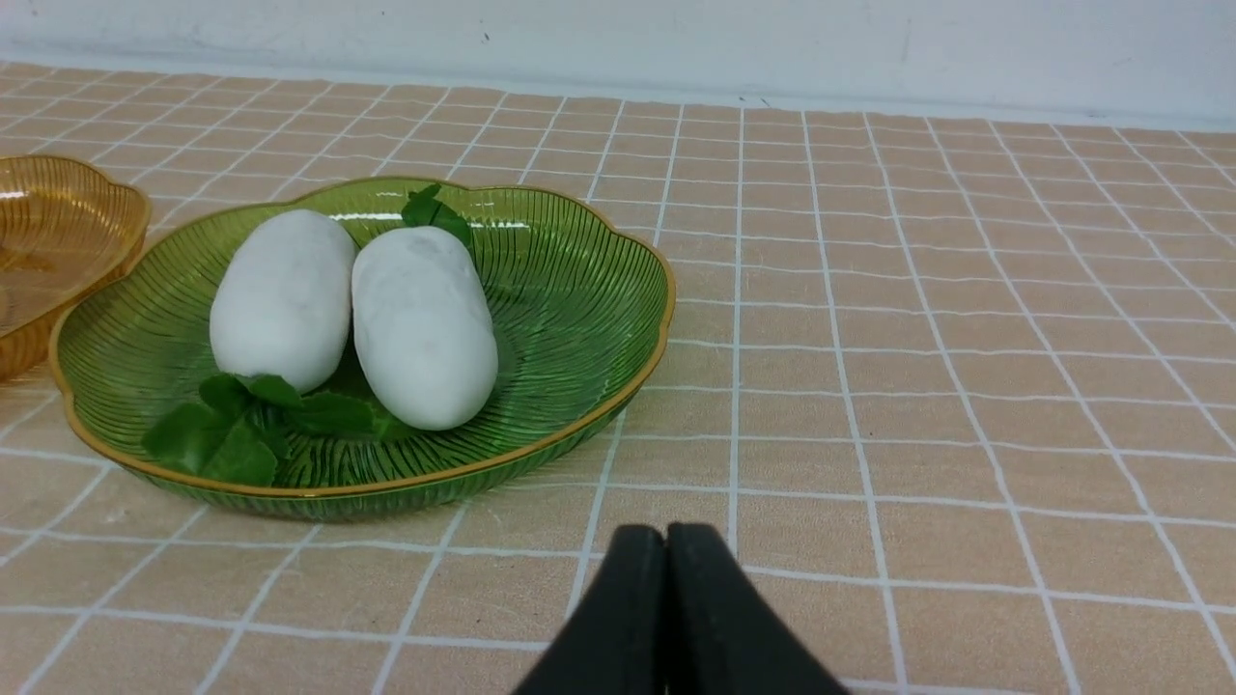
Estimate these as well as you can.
<question>Can you estimate how wide the radish near (x=422, y=321) actually is?</question>
<answer>Just about 5.3 centimeters.</answer>
<question>Checking: how far is the amber plate near (x=74, y=218) from the radish near (x=422, y=321)?</question>
<answer>That's roughly 24.9 centimeters.</answer>
